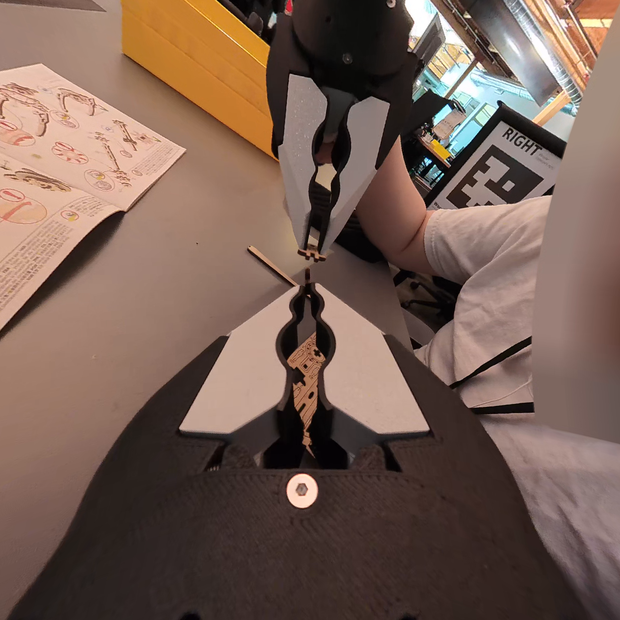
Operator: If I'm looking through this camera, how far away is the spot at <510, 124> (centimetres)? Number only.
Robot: 62.3
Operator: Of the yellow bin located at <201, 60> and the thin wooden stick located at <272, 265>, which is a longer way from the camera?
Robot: yellow bin
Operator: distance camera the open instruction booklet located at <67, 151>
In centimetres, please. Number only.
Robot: 21.7
